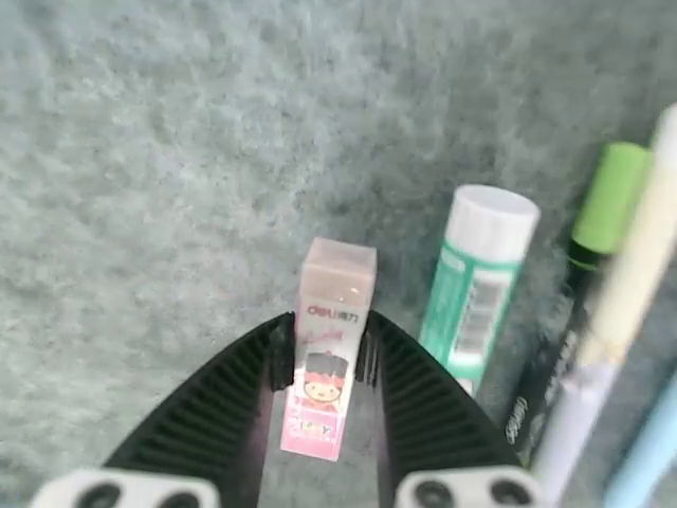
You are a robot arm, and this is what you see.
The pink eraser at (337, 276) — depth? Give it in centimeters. 11cm
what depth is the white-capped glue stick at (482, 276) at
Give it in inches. 5in
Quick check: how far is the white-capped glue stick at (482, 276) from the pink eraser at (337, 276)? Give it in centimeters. 4cm
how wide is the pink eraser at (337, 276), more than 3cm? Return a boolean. false
